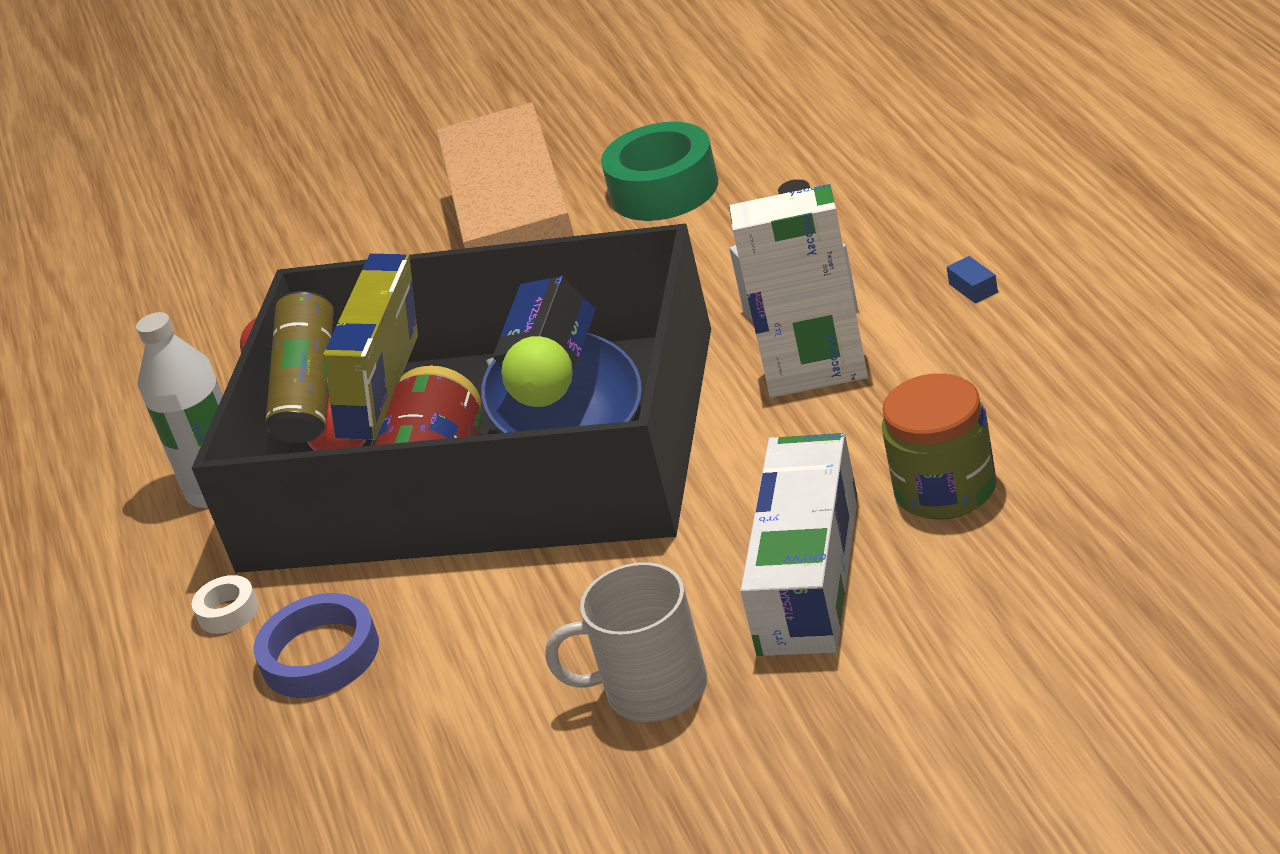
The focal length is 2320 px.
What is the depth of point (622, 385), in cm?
210.5
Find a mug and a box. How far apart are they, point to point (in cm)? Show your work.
Mug: at (642, 658), depth ≈ 174.8 cm
Box: at (503, 179), depth ≈ 230.7 cm
Difference in the image plane ≈ 44.3 cm
Depth difference = 230.7 − 174.8 = 55.9 cm
Straight-line distance = √(difference in the image plane² + depth difference²) = √(44.3² + 55.9²) = 71.3 cm
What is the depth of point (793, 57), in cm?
257.9
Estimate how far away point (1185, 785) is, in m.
1.624
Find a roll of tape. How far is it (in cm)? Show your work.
Location: (327, 669)
Edge pixels: (259, 668), (372, 622)
Size in the image = √((372 − 259)² + (668 − 622)²) = 122 px
Actual size ≈ 9.9 cm
Distance from the camera = focal length × actual size ÷ size in the image = 2320 × 9.9 ÷ 122 = 188.3 cm
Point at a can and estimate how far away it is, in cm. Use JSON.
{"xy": [299, 367], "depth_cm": 208.0}
